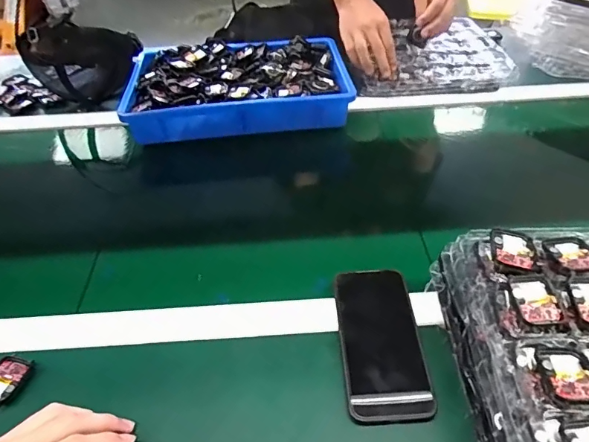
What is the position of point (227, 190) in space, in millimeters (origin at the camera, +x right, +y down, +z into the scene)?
(-232, -106, 1551)

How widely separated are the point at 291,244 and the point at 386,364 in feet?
0.62

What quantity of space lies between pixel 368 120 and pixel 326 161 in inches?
13.76

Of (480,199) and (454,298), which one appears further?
(480,199)

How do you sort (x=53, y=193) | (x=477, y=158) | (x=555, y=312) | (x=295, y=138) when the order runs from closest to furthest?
(x=555, y=312)
(x=53, y=193)
(x=295, y=138)
(x=477, y=158)

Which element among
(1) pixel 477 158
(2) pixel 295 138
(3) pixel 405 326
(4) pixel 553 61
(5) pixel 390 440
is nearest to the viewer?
(5) pixel 390 440

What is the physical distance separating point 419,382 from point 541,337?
124 mm

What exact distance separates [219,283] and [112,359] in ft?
0.45

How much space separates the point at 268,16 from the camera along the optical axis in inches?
34.29

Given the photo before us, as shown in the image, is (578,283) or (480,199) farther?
(480,199)

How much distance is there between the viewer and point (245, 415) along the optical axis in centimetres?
42.8

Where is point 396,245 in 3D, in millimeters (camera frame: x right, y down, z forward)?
(127, 31, 560)

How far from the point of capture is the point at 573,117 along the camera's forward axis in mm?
926

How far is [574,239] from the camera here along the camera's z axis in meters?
0.41

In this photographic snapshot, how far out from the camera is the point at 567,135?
3.029ft

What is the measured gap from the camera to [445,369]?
436 millimetres

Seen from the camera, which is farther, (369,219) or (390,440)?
(369,219)

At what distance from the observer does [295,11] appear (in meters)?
0.88

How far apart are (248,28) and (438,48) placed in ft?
1.23

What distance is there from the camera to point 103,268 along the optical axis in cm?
55.0

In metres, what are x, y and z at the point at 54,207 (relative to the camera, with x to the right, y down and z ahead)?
(-0.606, -0.035, 1.137)

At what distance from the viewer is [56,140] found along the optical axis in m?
0.90

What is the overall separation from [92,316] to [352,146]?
2.920 feet
